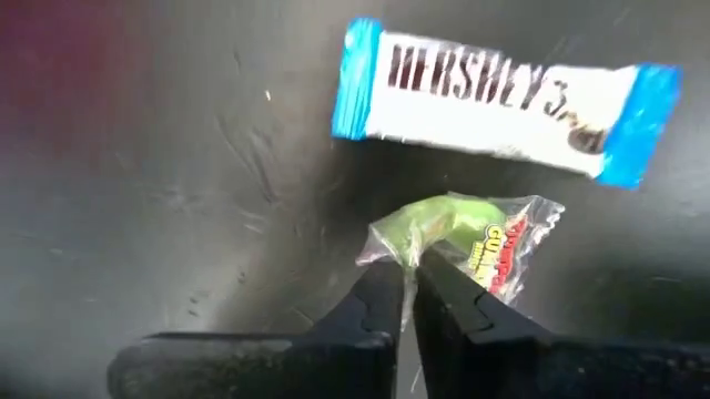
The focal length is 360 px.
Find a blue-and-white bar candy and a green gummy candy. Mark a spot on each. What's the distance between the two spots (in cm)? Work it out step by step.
Blue-and-white bar candy: pixel (506, 100), depth ≈ 10.2 cm
Green gummy candy: pixel (443, 226), depth ≈ 11.2 cm
Gap across the image ≈ 4.0 cm
Depth gap = 11.2 − 10.2 = 1.0 cm
Distance = √(gap across the image² + depth gap²) = √(4.0² + 1.0²) = 4.1 cm
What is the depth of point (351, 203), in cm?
12.0
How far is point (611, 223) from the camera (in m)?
0.122
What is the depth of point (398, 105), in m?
0.105
